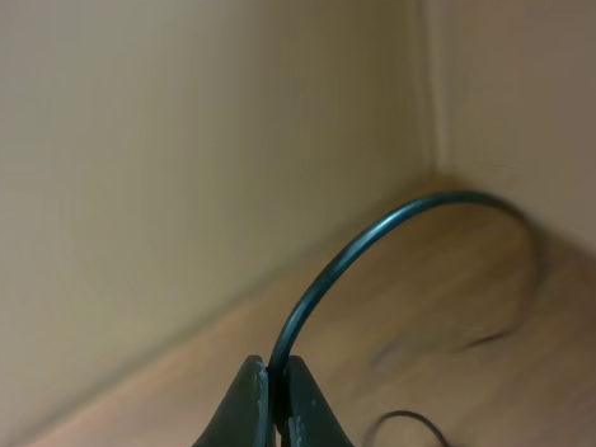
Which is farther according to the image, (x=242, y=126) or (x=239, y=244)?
(x=239, y=244)

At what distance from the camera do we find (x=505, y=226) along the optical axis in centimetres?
64.0

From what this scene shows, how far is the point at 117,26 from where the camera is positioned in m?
0.406

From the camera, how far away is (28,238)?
47.4 cm

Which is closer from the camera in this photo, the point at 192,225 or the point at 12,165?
the point at 12,165

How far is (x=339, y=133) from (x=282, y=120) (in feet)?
0.343

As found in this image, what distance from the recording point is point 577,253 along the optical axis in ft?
1.890

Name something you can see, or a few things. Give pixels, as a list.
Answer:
- thin dark cord (370,236)

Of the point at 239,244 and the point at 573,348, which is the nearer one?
the point at 573,348

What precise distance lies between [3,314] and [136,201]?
0.226 m

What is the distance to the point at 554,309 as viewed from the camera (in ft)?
1.750

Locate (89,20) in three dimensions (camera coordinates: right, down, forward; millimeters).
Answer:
(-205, -199, 391)

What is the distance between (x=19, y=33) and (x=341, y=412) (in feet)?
1.779

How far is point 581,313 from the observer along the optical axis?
520 millimetres

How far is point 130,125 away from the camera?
46.5 cm

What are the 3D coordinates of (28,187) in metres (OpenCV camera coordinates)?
(-0.302, -0.041, 0.444)

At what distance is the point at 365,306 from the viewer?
0.615 meters

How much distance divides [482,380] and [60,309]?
550mm
